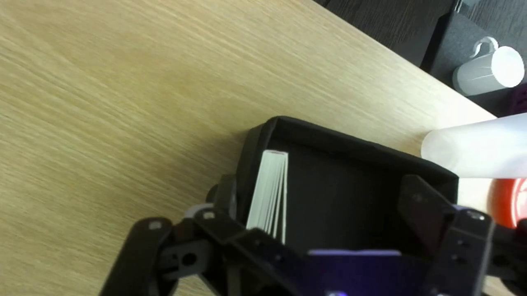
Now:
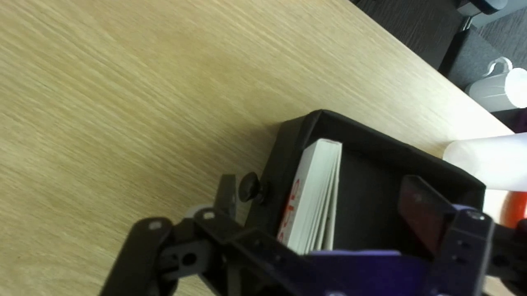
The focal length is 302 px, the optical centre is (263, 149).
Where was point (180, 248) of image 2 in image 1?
on the gripper
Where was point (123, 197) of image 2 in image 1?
[94, 220]
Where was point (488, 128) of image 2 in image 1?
[469, 115]
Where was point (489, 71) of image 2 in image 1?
[475, 52]
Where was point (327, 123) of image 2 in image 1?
[288, 127]
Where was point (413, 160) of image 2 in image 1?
[384, 156]
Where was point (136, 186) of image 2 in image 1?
[105, 207]
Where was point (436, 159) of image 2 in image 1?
[405, 154]
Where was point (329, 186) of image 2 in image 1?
[277, 197]
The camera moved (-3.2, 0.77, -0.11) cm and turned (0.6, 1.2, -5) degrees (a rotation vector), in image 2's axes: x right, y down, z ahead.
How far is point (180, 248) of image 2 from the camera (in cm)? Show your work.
Same point in image 1: it moves with the camera, so can't triangulate
Estimated depth: about 11.0 cm
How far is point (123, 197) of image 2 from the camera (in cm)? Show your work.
Same point in image 1: (94, 220)
Lens distortion: small
Corrected for the turn = (94, 220) rotated by (-0.6, -1.2, 5) degrees = (79, 209)
Shift in x = 79 - 123 = -44 px
Pixels from centre = 79 - 263 = -184 px
Depth = (focal length * move right - pixels from centre * move ahead) / shift = (302 * (-3.2) - (-184) * (-0.11)) / (-44) = (-966.4 - 20.24) / (-44) = -986.64 / (-44) = 22.4 cm
